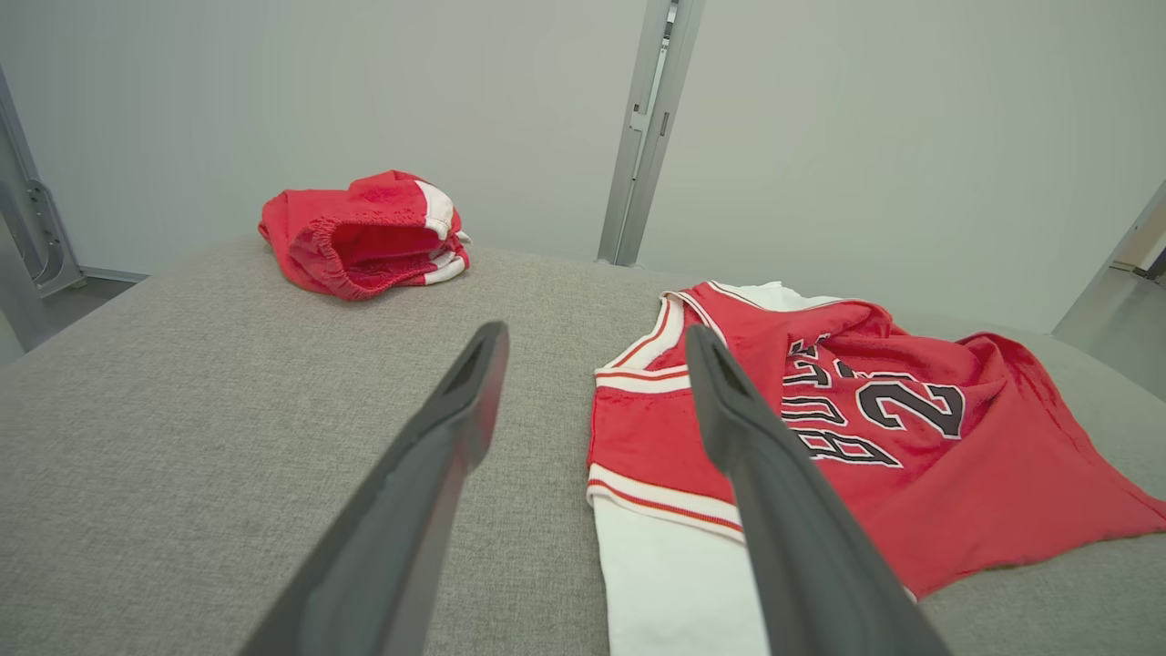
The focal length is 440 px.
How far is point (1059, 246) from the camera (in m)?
0.81
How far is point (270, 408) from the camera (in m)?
0.24
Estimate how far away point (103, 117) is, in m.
0.66
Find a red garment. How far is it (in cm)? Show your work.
Location: (362, 240)
Endpoints: (275, 254), (459, 219)
Apparent span = sqrt((459 - 275)^2 + (254 - 219)^2) = 187 px
Real span: about 14.7 cm
Depth = focal length * real span / apparent span = 440 * 14.7 / 187 = 34.6 cm
